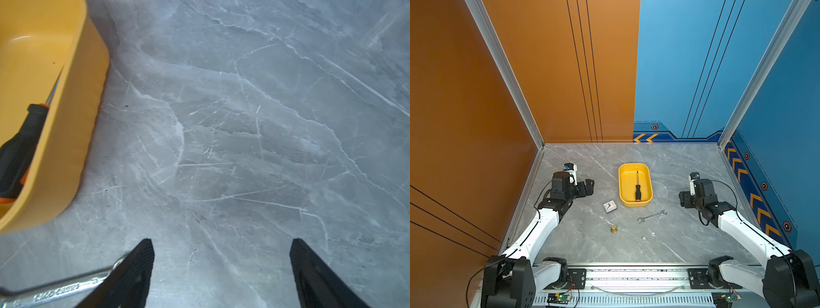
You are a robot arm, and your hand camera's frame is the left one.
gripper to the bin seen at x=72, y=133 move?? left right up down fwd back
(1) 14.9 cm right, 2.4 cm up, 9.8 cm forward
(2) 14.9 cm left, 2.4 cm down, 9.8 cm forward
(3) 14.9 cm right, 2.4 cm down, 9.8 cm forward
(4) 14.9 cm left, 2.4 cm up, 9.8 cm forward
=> (4)
